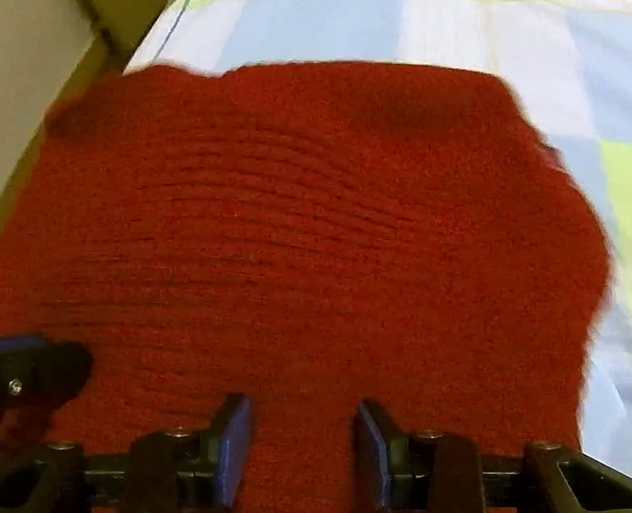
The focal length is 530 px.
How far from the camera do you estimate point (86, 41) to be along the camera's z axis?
124.1 cm

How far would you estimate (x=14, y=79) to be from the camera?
1049 millimetres

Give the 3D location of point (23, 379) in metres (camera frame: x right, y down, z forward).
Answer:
(-0.081, 0.033, 0.129)

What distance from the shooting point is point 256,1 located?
14.82 inches

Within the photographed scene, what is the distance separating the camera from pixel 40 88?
1.126 m

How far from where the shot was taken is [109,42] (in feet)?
4.157

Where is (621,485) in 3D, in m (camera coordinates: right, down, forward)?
(0.049, 0.036, 0.070)

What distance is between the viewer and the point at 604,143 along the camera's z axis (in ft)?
0.843

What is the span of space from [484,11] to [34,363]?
1.108ft

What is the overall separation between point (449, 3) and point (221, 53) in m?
0.162

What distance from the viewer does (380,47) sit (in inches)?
12.59

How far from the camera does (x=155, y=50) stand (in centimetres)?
37.3

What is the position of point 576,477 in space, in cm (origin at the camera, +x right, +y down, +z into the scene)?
(4.5, 3.7, 7.8)

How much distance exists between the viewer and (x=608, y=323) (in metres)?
0.207

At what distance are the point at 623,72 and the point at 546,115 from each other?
0.073 meters
